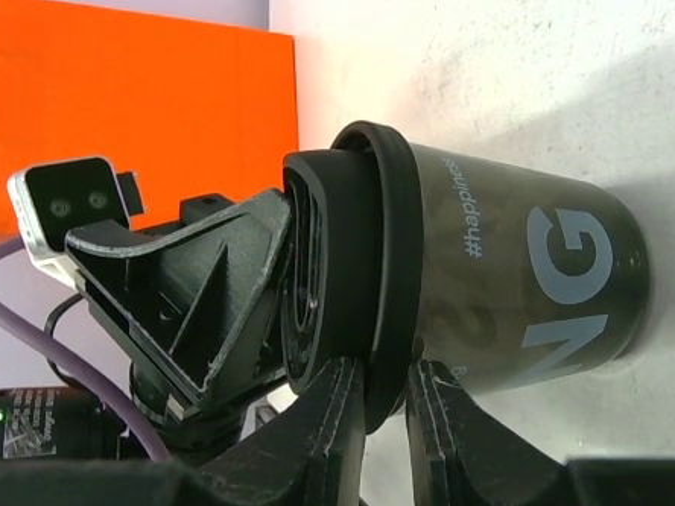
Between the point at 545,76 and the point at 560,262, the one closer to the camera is the point at 560,262.
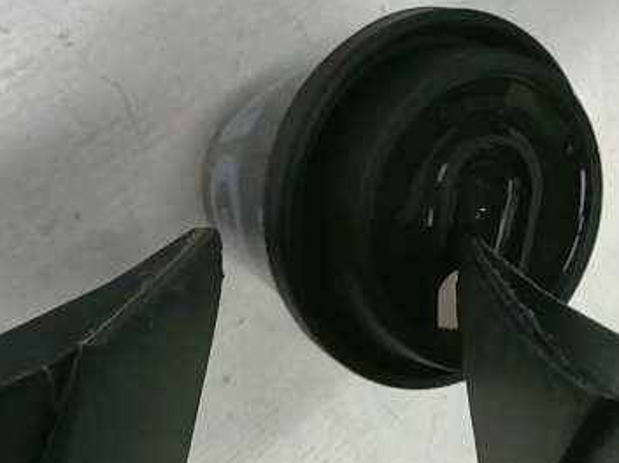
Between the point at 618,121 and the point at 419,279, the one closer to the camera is the point at 419,279.
